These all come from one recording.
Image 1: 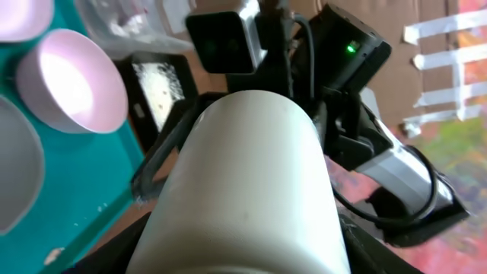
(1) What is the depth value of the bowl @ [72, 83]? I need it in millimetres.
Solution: 301 millimeters
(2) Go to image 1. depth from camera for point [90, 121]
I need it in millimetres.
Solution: 310 millimeters
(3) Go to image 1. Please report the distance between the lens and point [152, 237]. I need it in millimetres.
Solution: 66 millimeters
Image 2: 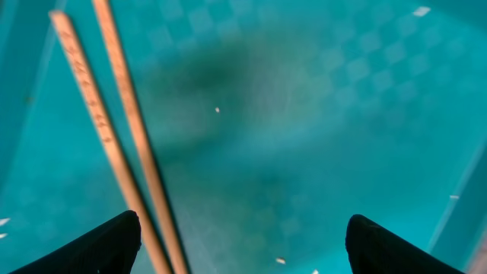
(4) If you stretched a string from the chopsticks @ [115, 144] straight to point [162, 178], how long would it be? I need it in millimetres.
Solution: 34 millimeters
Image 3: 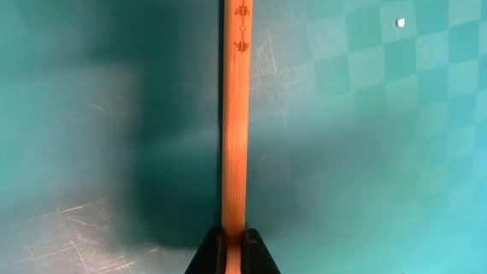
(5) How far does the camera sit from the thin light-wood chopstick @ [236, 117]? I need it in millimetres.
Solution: 83 millimeters
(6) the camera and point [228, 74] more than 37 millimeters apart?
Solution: yes
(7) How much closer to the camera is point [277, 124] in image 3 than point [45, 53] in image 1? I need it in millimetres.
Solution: 176 millimeters
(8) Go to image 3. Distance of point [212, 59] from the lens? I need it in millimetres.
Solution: 82 millimeters
